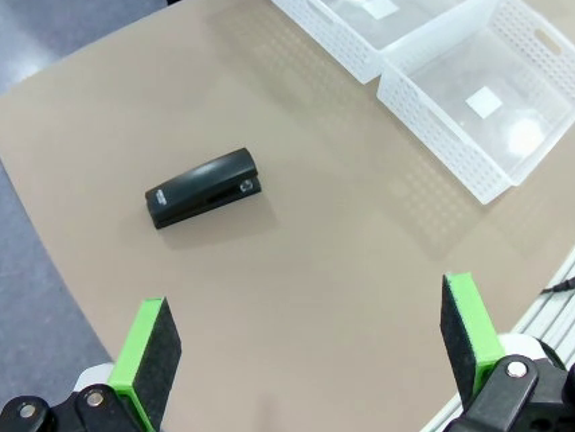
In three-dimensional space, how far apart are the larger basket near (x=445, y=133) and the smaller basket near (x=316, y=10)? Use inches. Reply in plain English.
The larger basket near (x=445, y=133) and the smaller basket near (x=316, y=10) are 8.7 inches apart.
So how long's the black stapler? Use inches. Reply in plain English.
A ruler laid along the black stapler would read about 4.5 inches.
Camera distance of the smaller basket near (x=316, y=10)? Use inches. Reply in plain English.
Along the camera's viewing axis, the smaller basket near (x=316, y=10) is 23.4 inches out.
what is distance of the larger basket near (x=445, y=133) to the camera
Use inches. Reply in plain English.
From the lens, the larger basket near (x=445, y=133) is about 20.8 inches away.
